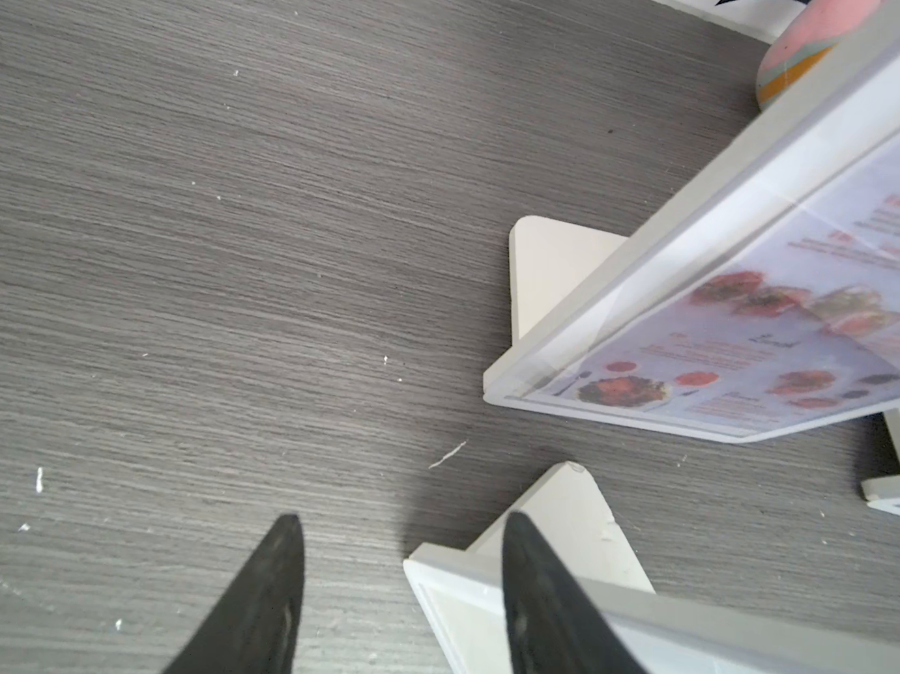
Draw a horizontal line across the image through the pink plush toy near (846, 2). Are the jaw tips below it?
Yes
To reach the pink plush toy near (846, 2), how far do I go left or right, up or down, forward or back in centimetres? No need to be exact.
Right: 27 cm, then up: 12 cm, then forward: 25 cm
